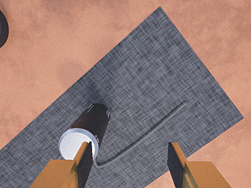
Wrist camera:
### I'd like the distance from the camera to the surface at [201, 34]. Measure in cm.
29.5 centimeters.

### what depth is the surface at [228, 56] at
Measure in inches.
11.9 inches.

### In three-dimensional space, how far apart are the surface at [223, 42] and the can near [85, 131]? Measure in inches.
11.7 inches.

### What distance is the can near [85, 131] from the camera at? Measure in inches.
7.8 inches.

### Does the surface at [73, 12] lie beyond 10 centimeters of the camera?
Yes.

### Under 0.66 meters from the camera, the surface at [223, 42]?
Yes.

